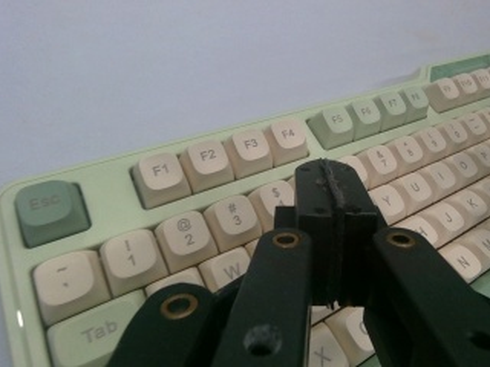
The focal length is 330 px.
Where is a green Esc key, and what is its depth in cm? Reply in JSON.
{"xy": [49, 205], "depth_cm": 10.7}
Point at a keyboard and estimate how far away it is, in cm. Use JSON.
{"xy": [135, 222], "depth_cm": 12.1}
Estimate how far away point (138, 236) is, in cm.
11.1
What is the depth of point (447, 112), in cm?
20.1
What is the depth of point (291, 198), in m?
0.13
